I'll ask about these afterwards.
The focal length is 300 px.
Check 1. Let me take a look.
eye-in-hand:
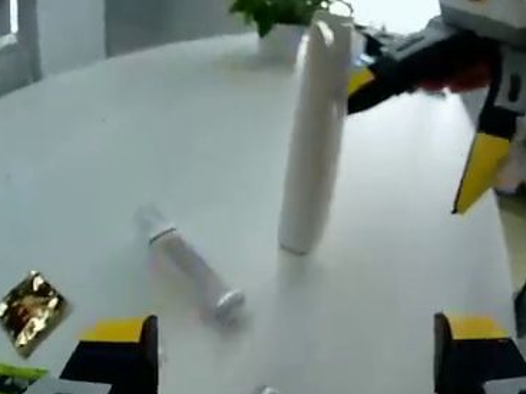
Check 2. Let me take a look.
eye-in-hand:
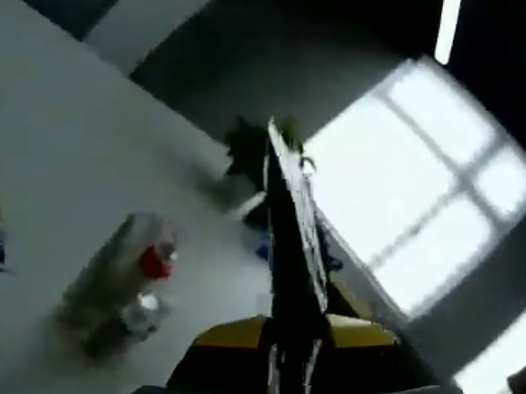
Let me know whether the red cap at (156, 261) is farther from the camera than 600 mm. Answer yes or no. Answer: No.
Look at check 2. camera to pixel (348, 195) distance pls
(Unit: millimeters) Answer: 2320 mm.
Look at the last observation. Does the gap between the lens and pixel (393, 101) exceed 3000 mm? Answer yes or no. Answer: No.
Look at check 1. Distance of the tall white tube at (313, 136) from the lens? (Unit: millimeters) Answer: 196 mm.
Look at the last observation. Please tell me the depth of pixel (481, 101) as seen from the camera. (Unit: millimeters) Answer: 2018 mm.
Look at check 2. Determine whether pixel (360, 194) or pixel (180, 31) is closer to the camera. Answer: Pixel (360, 194).
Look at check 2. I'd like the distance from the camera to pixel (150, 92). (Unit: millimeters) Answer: 3091 mm.
